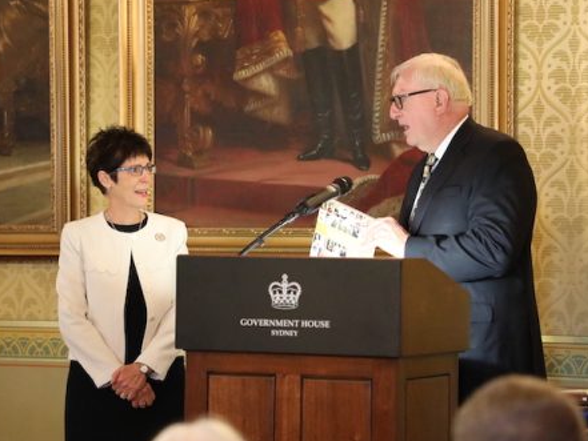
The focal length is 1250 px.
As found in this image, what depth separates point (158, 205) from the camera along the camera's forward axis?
6363 millimetres

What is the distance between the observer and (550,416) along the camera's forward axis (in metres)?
1.97

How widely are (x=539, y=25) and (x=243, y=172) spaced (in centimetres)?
160

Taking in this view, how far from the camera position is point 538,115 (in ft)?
19.2

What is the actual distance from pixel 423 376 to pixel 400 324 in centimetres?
27

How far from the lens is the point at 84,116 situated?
6.52m

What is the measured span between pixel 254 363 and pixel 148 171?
6.29 ft

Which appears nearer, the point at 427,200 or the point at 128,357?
the point at 427,200

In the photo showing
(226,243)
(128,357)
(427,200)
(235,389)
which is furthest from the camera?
(226,243)

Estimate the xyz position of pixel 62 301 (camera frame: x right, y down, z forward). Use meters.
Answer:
(-0.98, 0.34, 5.24)

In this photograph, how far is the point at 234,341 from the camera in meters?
3.59

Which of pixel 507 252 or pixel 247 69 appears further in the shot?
pixel 247 69

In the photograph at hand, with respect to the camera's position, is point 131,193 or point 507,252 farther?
point 131,193

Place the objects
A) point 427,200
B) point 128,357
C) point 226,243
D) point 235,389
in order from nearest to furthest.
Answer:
point 235,389 < point 427,200 < point 128,357 < point 226,243

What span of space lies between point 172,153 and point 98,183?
1.05 meters

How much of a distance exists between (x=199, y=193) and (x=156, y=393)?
138cm

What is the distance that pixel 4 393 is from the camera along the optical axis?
6.66 meters

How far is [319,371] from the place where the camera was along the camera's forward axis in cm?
352

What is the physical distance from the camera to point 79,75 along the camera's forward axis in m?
6.50

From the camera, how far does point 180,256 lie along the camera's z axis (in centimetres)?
368

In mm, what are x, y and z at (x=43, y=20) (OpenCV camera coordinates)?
(-1321, -1054, 6544)

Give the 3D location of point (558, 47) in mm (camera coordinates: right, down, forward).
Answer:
(1236, -811, 5844)

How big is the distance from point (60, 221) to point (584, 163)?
8.75 feet
